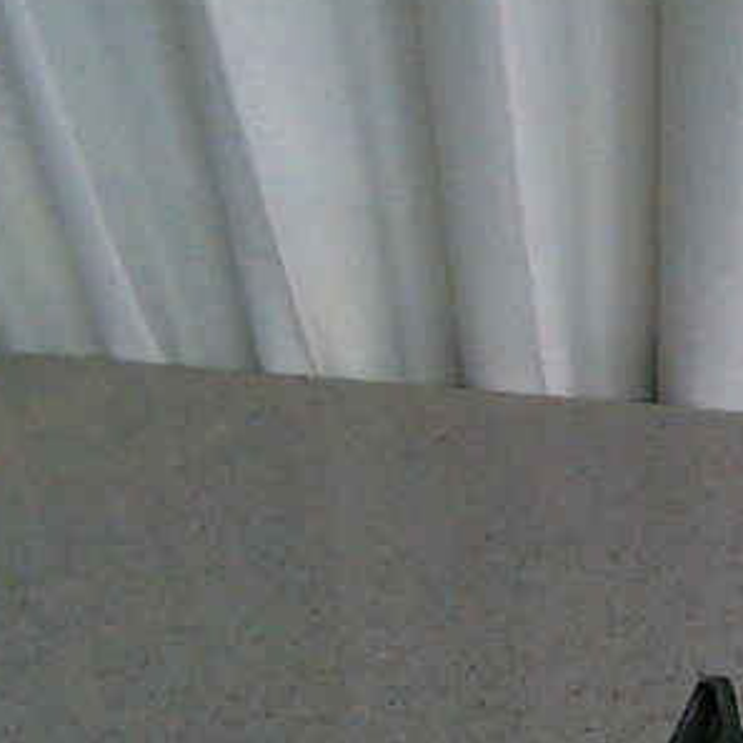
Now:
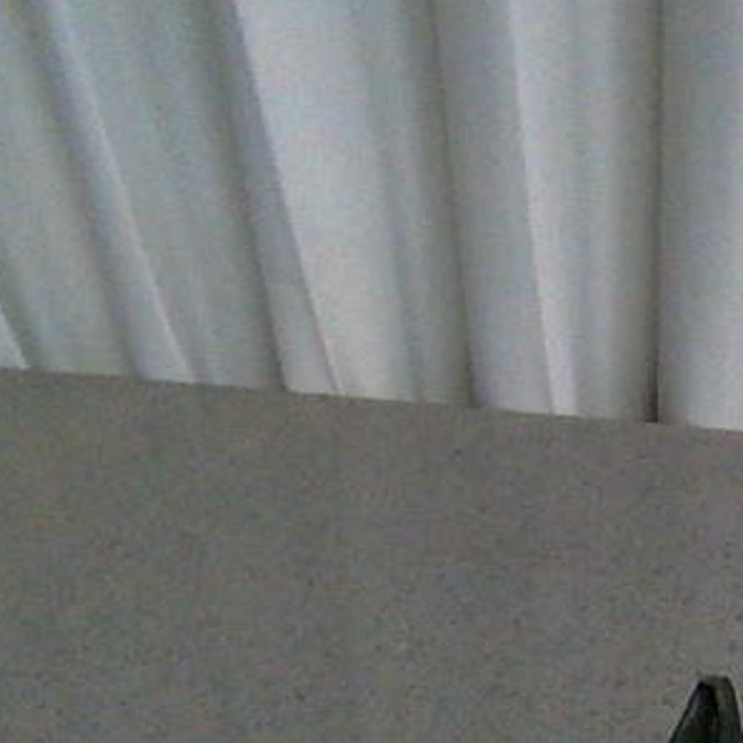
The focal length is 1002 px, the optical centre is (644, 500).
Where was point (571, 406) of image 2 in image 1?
[566, 387]
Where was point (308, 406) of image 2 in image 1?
[286, 388]
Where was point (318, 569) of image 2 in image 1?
[294, 568]
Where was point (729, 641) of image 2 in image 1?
[736, 647]
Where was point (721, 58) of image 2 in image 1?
[725, 8]
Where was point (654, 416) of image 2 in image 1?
[654, 397]
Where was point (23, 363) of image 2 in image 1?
out of view
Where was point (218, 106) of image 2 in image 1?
[182, 67]
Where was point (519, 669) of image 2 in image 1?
[507, 680]
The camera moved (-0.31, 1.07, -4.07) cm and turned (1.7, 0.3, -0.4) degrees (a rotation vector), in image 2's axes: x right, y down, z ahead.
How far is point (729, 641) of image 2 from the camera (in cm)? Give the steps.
In image 1: (736, 647)
Lens distortion: small
Corrected for the turn = (736, 647) rotated by (-1.7, -0.3, 0.4) degrees = (730, 678)
Parallax in y = 678 - 641 = 37 px
Pixels from centre = 678 - 500 = 178 px
Depth = (focal length × move down - pixels from centre × move ahead) / parallax = (1002 × 1.07 - 178 × (-4.07)) / 37 = (1072.14 - (-724.46)) / 37 = 1796.6 / 37 = 48.6 cm
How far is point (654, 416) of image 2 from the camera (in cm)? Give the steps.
In image 1: (654, 397)
Lens distortion: small
Corrected for the turn = (654, 397) rotated by (-1.7, -0.3, 0.4) degrees = (649, 427)
Parallax in y = 427 - 416 = 11 px
Pixels from centre = 427 - 500 = -73 px
Depth = (focal length × move down - pixels from centre × move ahead) / parallax = (1002 × 1.07 - (-73) × (-4.07)) / 11 = (1072.14 - 297.11) / 11 = 775.03 / 11 = 70.5 cm
